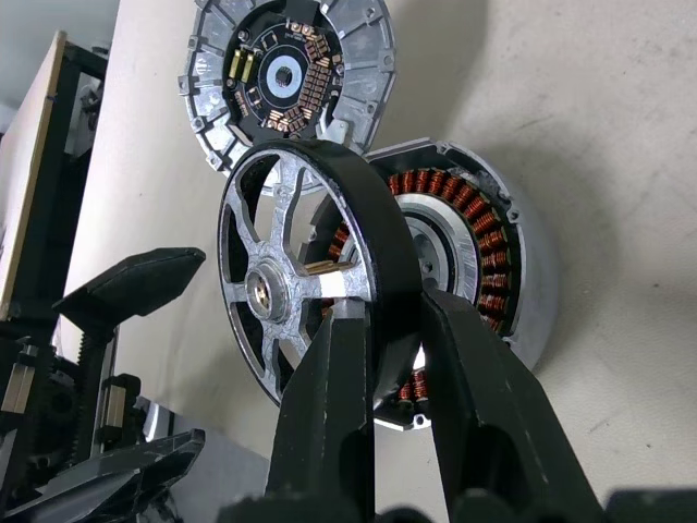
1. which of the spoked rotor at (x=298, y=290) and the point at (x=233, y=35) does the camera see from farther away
the point at (x=233, y=35)
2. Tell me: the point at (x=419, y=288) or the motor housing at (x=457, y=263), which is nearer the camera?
the point at (x=419, y=288)
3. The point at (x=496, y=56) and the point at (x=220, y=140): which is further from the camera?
the point at (x=220, y=140)
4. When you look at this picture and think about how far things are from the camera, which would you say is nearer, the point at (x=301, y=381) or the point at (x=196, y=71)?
the point at (x=301, y=381)
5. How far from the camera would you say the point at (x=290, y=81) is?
approx. 17.0 cm
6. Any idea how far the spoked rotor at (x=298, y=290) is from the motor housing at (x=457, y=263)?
approx. 4.9 cm
